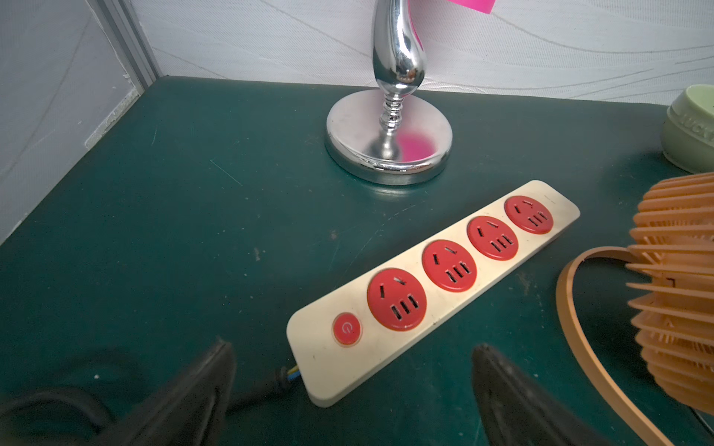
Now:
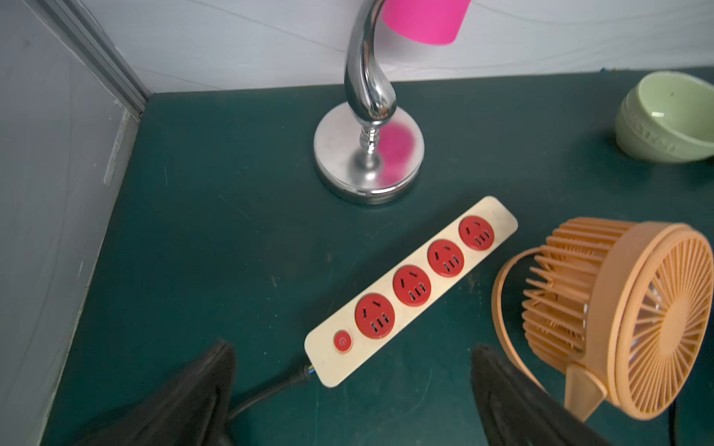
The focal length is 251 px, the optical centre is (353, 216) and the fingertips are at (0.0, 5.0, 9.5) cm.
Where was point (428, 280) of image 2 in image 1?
[472, 260]
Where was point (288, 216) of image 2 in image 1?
[287, 187]
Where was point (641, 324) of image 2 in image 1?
out of view
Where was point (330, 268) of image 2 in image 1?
[333, 246]
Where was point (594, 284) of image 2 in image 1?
out of view
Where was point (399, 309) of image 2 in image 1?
[432, 293]
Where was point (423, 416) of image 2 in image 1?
out of view
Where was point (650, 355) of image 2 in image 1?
out of view
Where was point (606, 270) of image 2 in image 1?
out of view
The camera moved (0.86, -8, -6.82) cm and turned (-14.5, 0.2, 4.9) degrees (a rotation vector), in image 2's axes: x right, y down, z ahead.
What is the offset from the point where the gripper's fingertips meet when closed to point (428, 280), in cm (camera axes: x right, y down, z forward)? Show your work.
Match in image 1: (472, 260)
Lens distortion: small
Corrected for the turn = (472, 260) rotated by (14.5, -0.2, -4.9) degrees = (471, 186)
Disparity in y = 186 − 280 = -94 px
Pixels from centre = 186 − 216 = -30 px
Depth = (focal length × move down − pixels from centre × move ahead) / disparity = (251 × (-8) − (-30) × (-6.82)) / (-94) = (-2008 − 204.6) / (-94) = -2212.6 / (-94) = 23.5 cm
Right of the camera ≈ 7.1 cm
Down from the camera ≈ 5.7 cm
From the fingertips = (right, down, depth) − fingertips = (7.1, 5.7, 23.5) − (0.0, 5.0, 9.5) = (7.1, 0.7, 14.0) cm
If I closed now, would that point be between the fingertips? no
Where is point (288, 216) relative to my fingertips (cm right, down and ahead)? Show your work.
Match in image 1: (287, 187)
Lens distortion: small
Corrected for the turn = (287, 187) rotated by (14.5, -0.2, -4.9) degrees = (277, 126)
Disparity in y = 126 − 216 = -90 px
Pixels from centre = 126 − 216 = -90 px
Depth = (focal length × move down − pixels from centre × move ahead) / disparity = (251 × (-8) − (-90) × (-6.82)) / (-90) = (-2008 − 613.8) / (-90) = -2621.8 / (-90) = 29.1 cm
Right of the camera = (x − centre x) × depth / focal length = (288 − 353) × 29.1 / 251 = -7.5 cm
Down from the camera = (y − centre y) × depth / focal length = (216 − 216) × 29.1 / 251 = 0.0 cm
From the fingertips = (right, down, depth) − fingertips = (-7.5, 0.0, 29.1) − (0.0, 5.0, 9.5) = (-7.5, -5.0, 19.6) cm
If I closed now, would that point be between the fingertips? no
